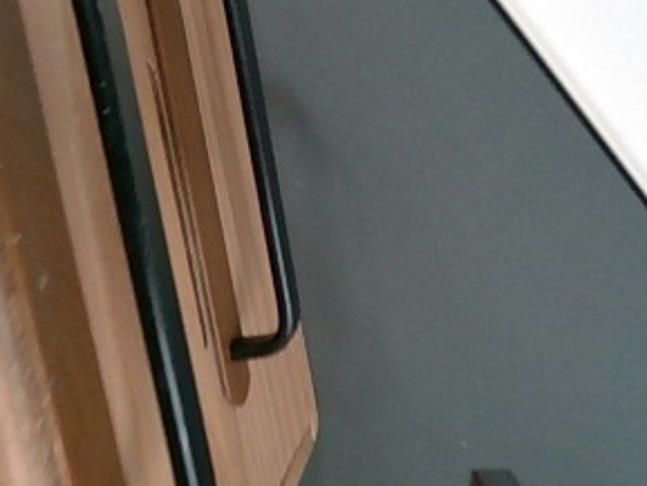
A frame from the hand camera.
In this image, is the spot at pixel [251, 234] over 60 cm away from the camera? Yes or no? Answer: No
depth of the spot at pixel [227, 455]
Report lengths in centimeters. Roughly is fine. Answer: Around 34 cm
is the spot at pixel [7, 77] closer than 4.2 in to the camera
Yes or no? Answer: No
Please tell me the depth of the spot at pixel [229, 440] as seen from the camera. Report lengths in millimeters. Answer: Around 342 mm
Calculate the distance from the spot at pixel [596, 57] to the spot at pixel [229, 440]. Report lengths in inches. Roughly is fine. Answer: Around 10 in
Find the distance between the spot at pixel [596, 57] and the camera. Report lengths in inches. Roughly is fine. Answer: Around 17 in
